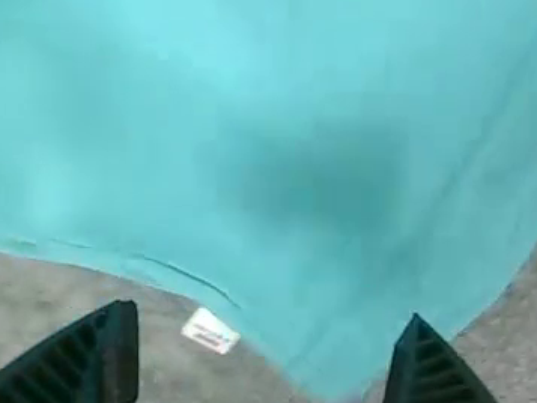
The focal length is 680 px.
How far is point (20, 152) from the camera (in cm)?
17.1
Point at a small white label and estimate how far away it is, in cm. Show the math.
Position in the image: (208, 334)
Endpoints: (190, 318), (229, 349)
Apparent span = sqrt((229 - 190)**2 + (349 - 318)**2) = 50 px
Real span ~ 1.5 cm
Distance from the camera = focal length * real span / apparent span = 680 * 1.5 / 50 = 20.4 cm
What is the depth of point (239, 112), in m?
0.168
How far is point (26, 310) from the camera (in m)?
0.194
